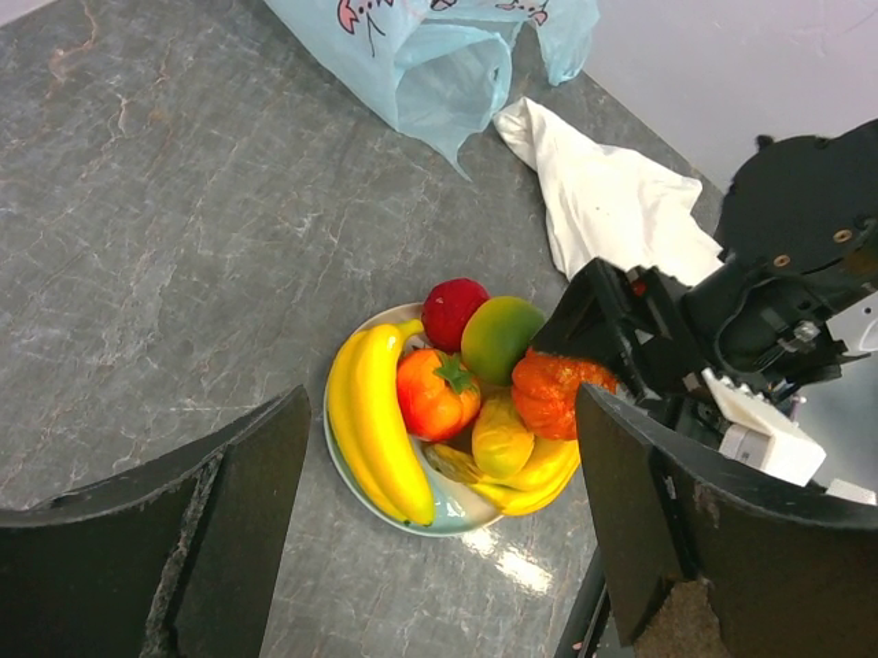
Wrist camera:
Q1. How far must the arm move sideways so the gripper is aligned with the light-blue plate at (460, 521)?
A1. 13 mm to the right.

Q2. What side-to-side motion aligns the claw with the green-orange fruit at (501, 336)?
[1] 44 mm to the left
[2] 44 mm to the right
A2. 2

Q3. how far in front of the tool tip is the green-orange fruit at (501, 336), along the approach
[1] 284 mm
[2] 117 mm
[3] 75 mm
[4] 182 mm
A3. 4

Q4. How far is the red apple-like fruit at (453, 309) displaced sideways from the gripper fingers?
A4. 8 mm to the right.

Q5. Along the approach axis only, how far from the fingertips to the light-blue plate at (460, 521)?
[1] 263 mm
[2] 150 mm
[3] 85 mm
A5. 3

Q6. Along the approach vector, what's the offset from the TCP to the red apple-like fruit at (453, 309)?
[1] 877 mm
[2] 441 mm
[3] 222 mm
[4] 111 mm
A6. 3

